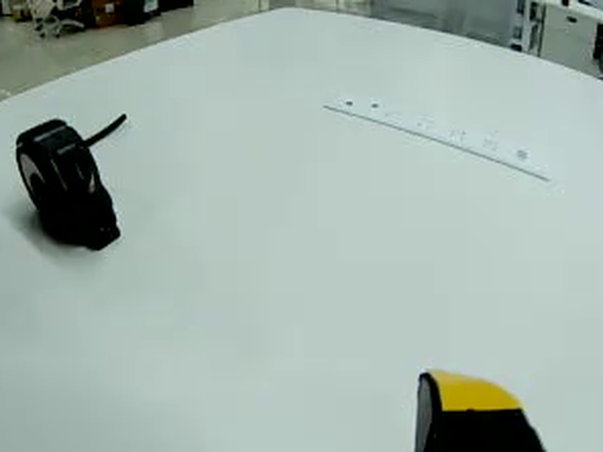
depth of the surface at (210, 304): 27.5 centimetres.
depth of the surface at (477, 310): 28.5 centimetres.
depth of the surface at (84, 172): 28.7 centimetres.
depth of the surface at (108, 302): 26.5 centimetres.
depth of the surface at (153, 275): 28.9 centimetres.
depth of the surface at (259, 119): 50.2 centimetres.
